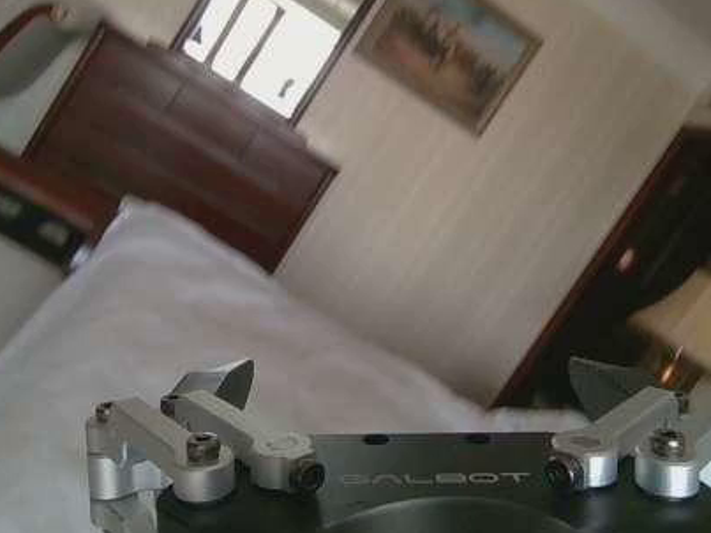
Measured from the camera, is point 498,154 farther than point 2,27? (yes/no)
yes
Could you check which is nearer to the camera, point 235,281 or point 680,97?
point 235,281
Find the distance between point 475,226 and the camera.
3.7m
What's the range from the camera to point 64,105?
2.8m
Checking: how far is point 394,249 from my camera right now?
3.7m
